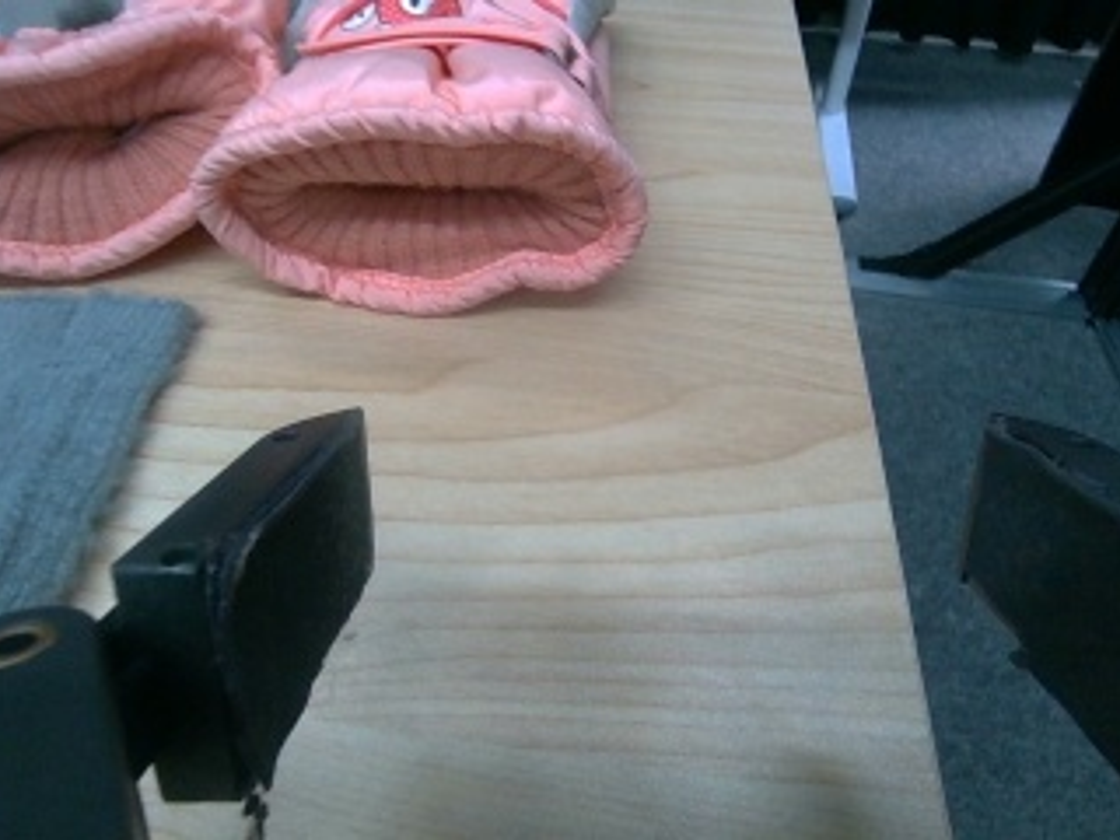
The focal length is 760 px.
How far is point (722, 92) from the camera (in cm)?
28.3
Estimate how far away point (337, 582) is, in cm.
8.6
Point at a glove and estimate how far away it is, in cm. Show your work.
Pixel: (418, 183)
Edges: (204, 157), (628, 157)
Size in the image = 628 - 204 = 424 px
Actual size ≈ 9.0 cm
Depth = focal length × actual size / size in the image = 760 × 9.0 / 424 = 16.1 cm
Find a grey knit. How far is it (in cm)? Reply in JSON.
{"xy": [5, 386], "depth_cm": 15.4}
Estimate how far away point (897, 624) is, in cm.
13.4
